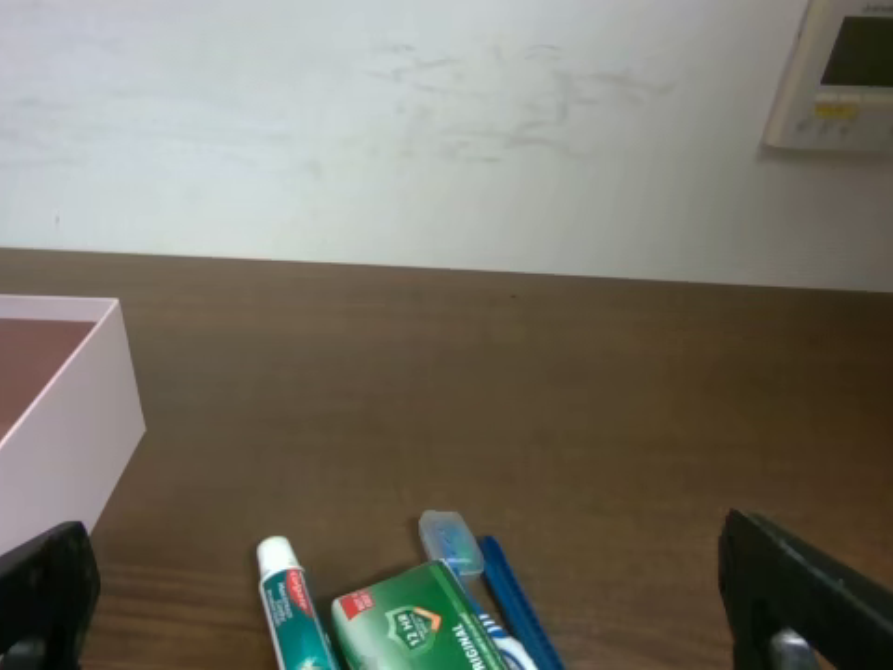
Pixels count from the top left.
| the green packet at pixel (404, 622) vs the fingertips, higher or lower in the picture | lower |
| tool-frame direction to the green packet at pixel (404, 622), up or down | down |
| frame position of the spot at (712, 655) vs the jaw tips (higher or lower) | lower |
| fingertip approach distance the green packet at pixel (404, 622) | 9.9 centimeters |
